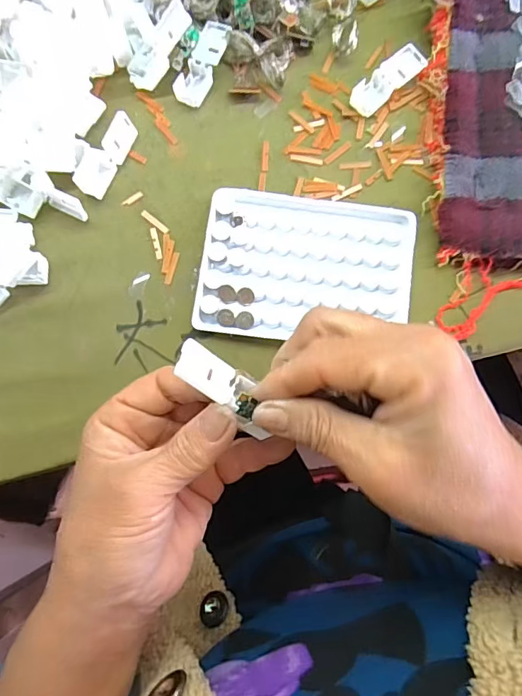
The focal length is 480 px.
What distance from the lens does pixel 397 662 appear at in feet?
0.74

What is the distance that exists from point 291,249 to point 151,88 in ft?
0.48

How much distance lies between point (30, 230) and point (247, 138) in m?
0.15

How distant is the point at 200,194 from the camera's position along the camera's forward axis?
1.033 ft

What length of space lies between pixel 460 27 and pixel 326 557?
0.38 metres

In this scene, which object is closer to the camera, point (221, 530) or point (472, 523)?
point (472, 523)

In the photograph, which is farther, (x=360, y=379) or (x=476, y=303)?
(x=476, y=303)

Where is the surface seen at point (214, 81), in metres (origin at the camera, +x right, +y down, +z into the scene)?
(-0.032, -0.183, 0.329)

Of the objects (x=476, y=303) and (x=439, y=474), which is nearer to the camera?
(x=439, y=474)

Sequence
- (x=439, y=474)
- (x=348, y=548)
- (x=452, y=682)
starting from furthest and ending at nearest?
(x=348, y=548) → (x=452, y=682) → (x=439, y=474)

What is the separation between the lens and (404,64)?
1.058 ft

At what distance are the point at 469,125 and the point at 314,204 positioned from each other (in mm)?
111

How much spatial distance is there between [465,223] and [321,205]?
3.51 inches

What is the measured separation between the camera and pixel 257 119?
0.32 m

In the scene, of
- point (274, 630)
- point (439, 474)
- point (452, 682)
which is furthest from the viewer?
point (274, 630)

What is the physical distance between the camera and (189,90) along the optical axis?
1.059 ft

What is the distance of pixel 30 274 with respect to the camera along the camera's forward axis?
0.29 metres

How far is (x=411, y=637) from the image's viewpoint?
0.775ft

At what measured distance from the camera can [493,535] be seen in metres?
0.18

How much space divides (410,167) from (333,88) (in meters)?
0.08

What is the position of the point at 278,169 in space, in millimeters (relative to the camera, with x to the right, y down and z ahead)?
(11, -118, 318)

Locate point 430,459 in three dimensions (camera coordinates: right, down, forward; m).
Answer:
(0.061, 0.040, 0.172)

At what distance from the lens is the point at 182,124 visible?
1.061 ft
